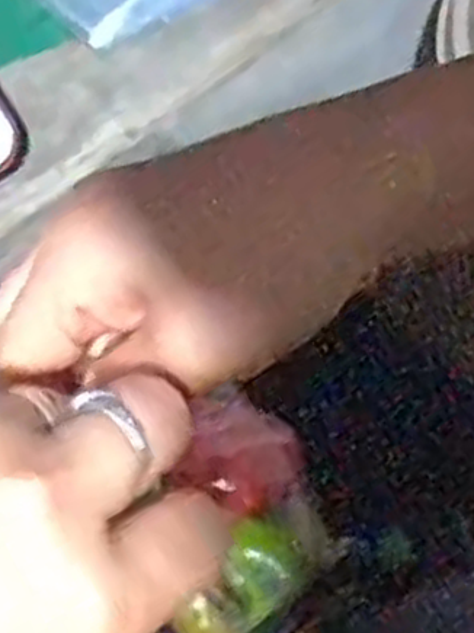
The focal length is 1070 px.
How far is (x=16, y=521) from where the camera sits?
7.44 inches

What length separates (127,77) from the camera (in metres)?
0.636

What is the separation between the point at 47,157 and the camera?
0.601 m

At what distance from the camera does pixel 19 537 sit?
0.189 metres

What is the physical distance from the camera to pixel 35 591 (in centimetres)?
19.2

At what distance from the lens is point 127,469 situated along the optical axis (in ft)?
0.679

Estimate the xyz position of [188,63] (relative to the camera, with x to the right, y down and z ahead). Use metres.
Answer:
(-0.029, -0.150, 0.629)

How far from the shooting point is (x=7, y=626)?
193 millimetres

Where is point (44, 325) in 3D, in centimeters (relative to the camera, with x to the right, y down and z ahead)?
(-4.6, 0.2, 25.5)

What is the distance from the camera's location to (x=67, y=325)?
25.4 centimetres

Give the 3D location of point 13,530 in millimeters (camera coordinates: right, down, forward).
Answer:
(-39, 38, 189)

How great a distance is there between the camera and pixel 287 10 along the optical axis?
658 mm
